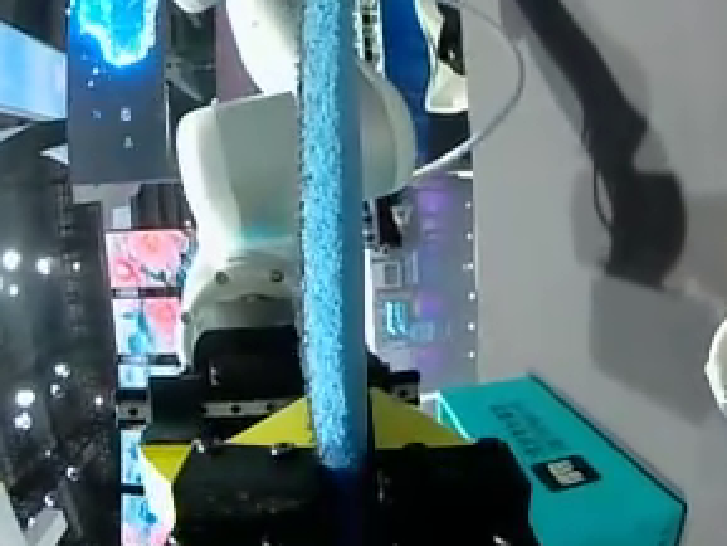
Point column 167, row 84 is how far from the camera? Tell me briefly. Roughly 2135 mm from the viewpoint.
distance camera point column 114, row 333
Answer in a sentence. It's about 6825 mm away.
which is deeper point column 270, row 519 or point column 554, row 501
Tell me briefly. Point column 554, row 501.
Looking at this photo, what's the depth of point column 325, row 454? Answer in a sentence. I'd say 87 mm.
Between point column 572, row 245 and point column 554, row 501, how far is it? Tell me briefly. 291 mm
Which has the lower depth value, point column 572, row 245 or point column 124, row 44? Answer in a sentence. That would be point column 572, row 245.
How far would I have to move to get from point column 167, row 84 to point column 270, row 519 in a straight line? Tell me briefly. About 2387 mm, straight-line.
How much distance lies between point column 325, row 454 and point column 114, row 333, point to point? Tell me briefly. Around 7616 mm, point to point.
